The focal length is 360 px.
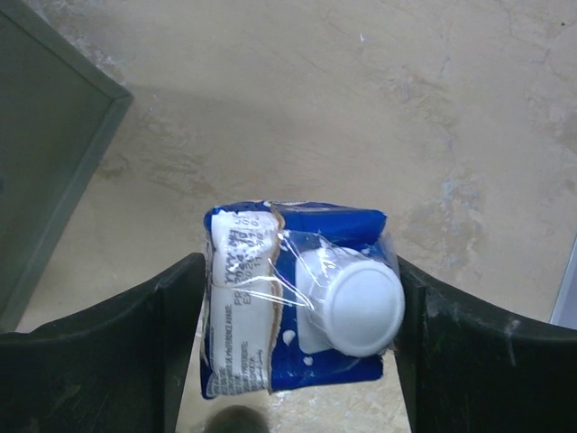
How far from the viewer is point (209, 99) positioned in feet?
1.094

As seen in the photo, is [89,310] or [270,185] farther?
[270,185]

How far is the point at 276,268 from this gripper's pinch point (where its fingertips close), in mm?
44

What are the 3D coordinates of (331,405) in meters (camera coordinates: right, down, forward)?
(0.036, 0.182, 0.347)

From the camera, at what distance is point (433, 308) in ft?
0.307

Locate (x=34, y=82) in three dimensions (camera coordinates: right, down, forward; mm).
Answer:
(-163, -87, 219)

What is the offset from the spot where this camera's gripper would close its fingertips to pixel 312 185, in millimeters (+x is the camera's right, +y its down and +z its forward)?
(19, -51, 195)

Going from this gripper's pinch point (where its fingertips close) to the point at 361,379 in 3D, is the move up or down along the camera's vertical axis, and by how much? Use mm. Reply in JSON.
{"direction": "down", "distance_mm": 35}

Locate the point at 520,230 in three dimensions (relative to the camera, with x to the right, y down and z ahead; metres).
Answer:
(0.239, 0.010, 0.370)

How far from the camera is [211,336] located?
0.106 m

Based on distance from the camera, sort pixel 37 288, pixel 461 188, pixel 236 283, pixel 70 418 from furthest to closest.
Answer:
pixel 461 188
pixel 37 288
pixel 236 283
pixel 70 418

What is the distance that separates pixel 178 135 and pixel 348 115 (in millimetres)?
165

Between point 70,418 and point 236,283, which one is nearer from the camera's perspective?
point 70,418

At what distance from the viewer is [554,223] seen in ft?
1.229

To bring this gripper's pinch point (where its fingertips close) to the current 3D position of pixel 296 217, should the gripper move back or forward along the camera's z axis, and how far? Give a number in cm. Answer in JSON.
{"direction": "back", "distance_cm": 3.9}

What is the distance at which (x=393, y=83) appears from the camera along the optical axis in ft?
1.162

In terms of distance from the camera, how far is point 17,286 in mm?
312

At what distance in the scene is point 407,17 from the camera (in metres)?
0.356

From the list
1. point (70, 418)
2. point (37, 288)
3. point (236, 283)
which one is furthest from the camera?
point (37, 288)

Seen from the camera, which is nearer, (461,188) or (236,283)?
(236,283)

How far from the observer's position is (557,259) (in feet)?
1.231

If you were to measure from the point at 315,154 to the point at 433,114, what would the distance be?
129 mm

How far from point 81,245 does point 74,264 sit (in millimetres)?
18

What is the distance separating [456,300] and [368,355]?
0.100 feet

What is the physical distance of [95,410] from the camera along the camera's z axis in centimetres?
7.1

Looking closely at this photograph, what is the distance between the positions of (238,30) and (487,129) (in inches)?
10.66

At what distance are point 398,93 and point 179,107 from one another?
21.5 centimetres
